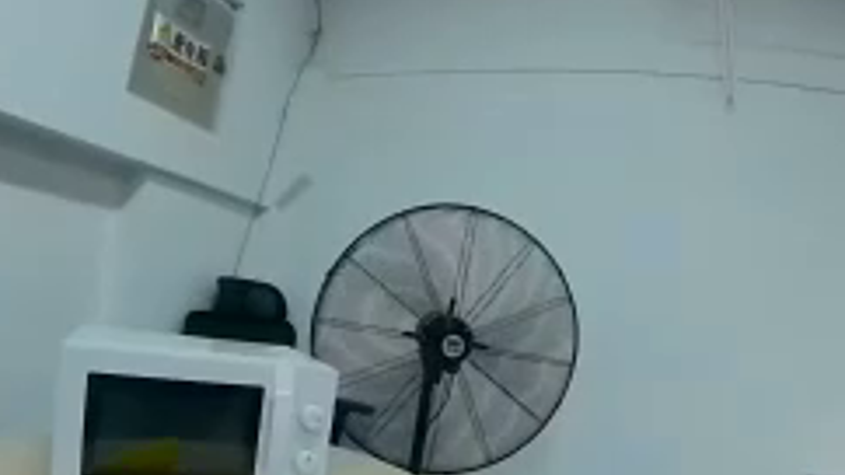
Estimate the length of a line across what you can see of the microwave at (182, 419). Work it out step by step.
Physical span: about 42.5 cm
Endpoints: (57, 416), (329, 424)
Apparent span = sqrt((329 - 57)^2 + (424 - 416)^2) = 272 px
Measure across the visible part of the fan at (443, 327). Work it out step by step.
Physical span: about 77.1 cm
Endpoints: (400, 213), (494, 461)
Apparent span = sqrt((494 - 400)^2 + (461 - 213)^2) = 265 px
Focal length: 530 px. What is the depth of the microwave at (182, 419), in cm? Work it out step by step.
Distance from the camera = focal length * physical span / apparent span = 530 * 42.5 / 272 = 82.8 cm
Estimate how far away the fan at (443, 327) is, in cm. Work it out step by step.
Distance from the camera = focal length * physical span / apparent span = 530 * 77.1 / 265 = 154.2 cm
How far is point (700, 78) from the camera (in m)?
1.652
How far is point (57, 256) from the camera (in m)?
1.528
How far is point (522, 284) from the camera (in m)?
1.465
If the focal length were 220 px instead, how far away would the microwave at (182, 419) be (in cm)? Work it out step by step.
Distance from the camera = focal length * physical span / apparent span = 220 * 42.5 / 272 = 34.4 cm
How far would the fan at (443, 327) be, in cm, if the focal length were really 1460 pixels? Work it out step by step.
Distance from the camera = focal length * physical span / apparent span = 1460 * 77.1 / 265 = 424.8 cm
